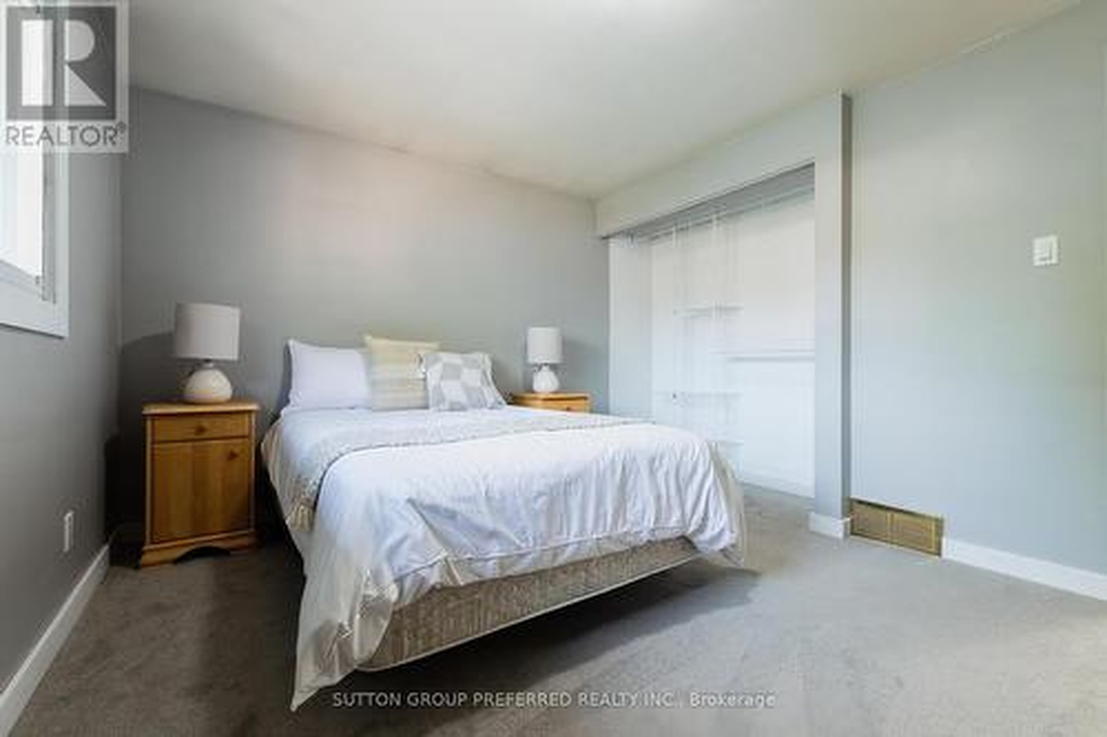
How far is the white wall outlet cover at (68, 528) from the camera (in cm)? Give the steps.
Edge pixels: (69, 509), (66, 552)
Physical size ≈ 14.9 cm
Size in pixels = √((69 − 66)² + (552 − 509)²) = 43 px
Focal length ≈ 490 px
Distance from the camera = focal length × physical size / size in pixels = 490 × 14.9 / 43 = 169.8 cm
